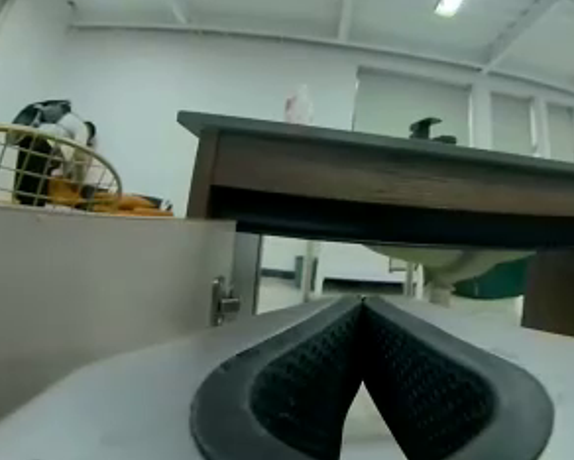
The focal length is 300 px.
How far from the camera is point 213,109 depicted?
3.15m

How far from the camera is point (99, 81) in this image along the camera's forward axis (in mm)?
3239

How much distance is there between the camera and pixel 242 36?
3.08m

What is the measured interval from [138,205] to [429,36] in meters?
3.58

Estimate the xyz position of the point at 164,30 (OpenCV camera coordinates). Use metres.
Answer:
(-1.675, -2.382, 3.156)

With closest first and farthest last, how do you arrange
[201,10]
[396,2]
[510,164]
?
[510,164] < [396,2] < [201,10]

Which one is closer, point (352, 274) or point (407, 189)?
point (407, 189)

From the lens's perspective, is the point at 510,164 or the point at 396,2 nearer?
the point at 510,164

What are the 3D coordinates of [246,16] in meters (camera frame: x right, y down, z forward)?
(-0.574, -2.402, 2.883)

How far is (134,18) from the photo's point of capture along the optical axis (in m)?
3.04

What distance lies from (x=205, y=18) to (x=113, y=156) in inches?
76.21

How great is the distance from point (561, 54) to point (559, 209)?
396.9cm

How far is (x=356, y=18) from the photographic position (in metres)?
2.58

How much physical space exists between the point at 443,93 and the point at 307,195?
12.009 ft

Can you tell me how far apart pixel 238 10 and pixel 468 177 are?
141.48 inches

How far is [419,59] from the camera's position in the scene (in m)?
2.93

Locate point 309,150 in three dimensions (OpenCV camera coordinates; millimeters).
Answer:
(19, -71, 261)

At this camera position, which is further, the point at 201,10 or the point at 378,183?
the point at 201,10

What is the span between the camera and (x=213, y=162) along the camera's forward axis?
265mm

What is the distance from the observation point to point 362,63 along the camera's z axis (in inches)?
118.43

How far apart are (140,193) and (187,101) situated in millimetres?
1154

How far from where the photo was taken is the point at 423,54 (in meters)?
2.71

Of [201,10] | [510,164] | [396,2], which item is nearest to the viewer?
[510,164]
